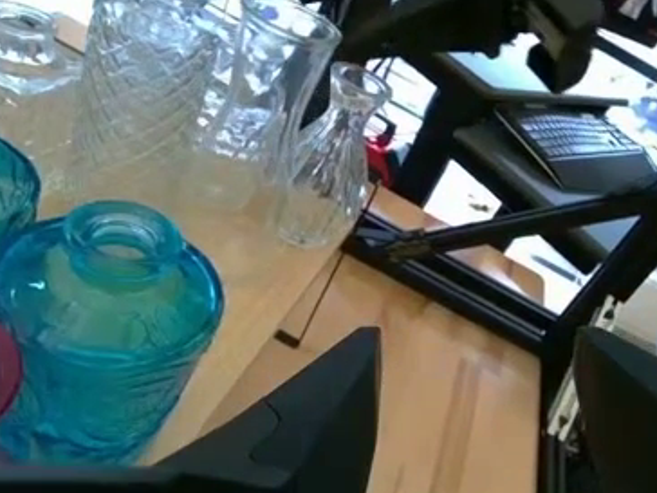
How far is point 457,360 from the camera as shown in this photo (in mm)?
584

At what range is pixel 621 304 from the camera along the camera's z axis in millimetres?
563

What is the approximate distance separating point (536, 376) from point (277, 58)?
469mm

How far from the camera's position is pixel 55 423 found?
200 millimetres

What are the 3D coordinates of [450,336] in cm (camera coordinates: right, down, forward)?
(13.1, 9.6, 61.0)

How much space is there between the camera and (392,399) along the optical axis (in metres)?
0.511

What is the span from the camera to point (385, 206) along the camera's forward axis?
751 millimetres

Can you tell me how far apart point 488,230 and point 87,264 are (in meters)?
0.467

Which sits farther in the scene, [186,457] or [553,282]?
[553,282]

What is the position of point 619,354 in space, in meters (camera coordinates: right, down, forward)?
(0.045, 0.017, 0.084)

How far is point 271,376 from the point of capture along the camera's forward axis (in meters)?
0.489

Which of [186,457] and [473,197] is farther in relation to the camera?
[473,197]

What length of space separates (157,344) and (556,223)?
45.9 cm

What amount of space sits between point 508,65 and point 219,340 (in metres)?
0.865

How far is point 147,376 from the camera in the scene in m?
0.190

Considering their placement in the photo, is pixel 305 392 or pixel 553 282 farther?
pixel 553 282

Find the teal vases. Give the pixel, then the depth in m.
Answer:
(92, 307), 0.184 m

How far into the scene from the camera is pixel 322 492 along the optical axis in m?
0.067
